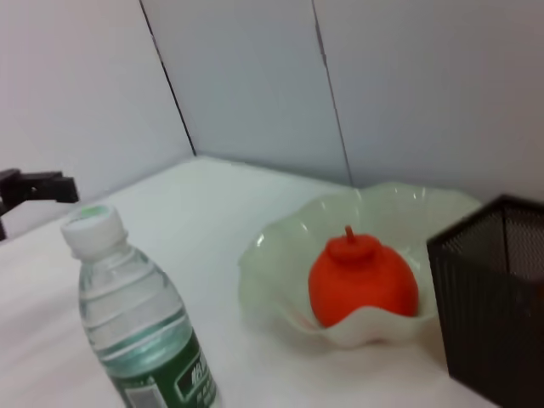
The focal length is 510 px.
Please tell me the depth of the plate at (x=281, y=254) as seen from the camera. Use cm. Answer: 48.6
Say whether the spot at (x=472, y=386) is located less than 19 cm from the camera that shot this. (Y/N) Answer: N
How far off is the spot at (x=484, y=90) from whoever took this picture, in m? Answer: 0.496
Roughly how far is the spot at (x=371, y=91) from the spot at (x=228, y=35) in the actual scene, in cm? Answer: 26.5
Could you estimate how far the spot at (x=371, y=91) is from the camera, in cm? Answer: 60.2
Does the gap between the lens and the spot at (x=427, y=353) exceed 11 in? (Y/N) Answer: Y
